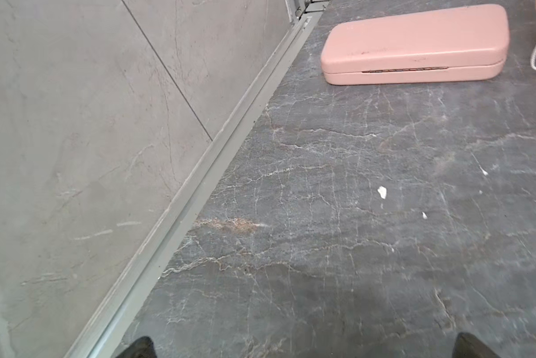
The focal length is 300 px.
What's the minimum gripper opening that fits around the pink case near (414, 41) in metres?
Answer: 0.068 metres
How far off is the pink case near (414, 41) from whoever took this picture in metres?
Answer: 0.264 metres
